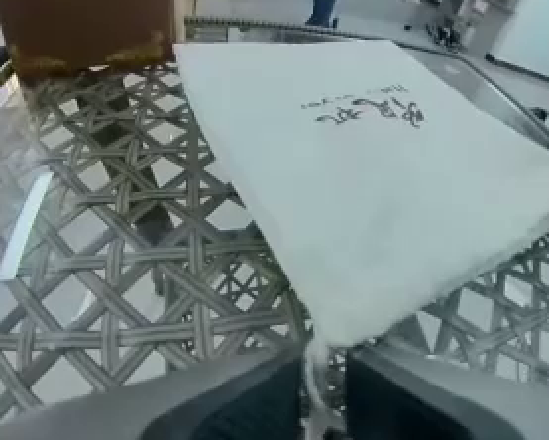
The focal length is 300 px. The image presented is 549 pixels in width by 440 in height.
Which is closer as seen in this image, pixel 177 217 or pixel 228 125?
pixel 177 217

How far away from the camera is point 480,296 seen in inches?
5.78

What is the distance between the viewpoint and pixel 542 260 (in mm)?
166

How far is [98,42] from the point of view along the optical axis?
22.0cm

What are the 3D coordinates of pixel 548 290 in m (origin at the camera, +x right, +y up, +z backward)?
(0.183, -0.052, -0.151)

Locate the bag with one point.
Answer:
(365, 173)

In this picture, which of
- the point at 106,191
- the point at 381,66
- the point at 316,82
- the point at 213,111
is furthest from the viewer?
the point at 381,66

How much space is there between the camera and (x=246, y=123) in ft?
0.621

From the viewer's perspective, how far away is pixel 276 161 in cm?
16.7

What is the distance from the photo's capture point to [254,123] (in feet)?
0.622

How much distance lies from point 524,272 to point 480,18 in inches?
154.78

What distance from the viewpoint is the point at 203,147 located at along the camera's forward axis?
8.07 inches

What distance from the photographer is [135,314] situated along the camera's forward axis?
129 millimetres

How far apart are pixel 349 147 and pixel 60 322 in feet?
0.576

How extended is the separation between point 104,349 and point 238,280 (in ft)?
0.222

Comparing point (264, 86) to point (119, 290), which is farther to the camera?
point (264, 86)

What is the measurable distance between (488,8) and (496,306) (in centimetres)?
400.2

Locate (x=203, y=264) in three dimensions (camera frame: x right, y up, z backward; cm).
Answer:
(-3.6, -2.2, -14.9)
